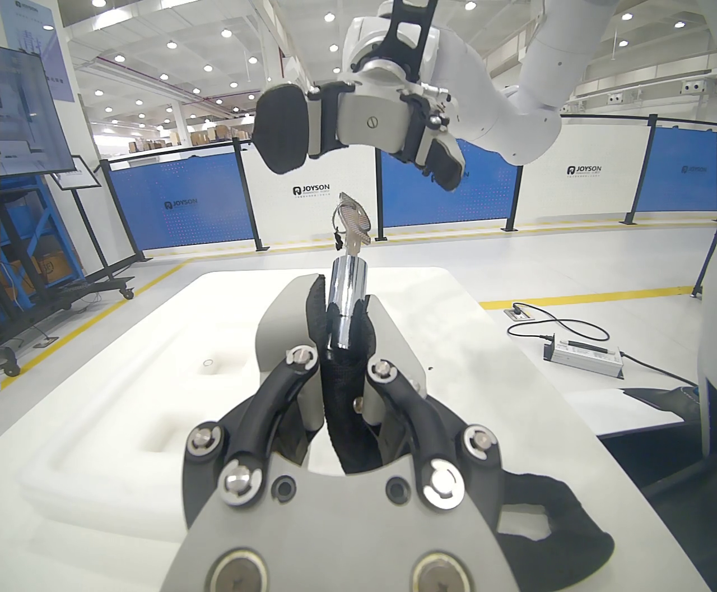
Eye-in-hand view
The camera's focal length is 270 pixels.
measured depth of the spot at pixel (385,549): 1.9 inches.
chrome lock visible: Yes.
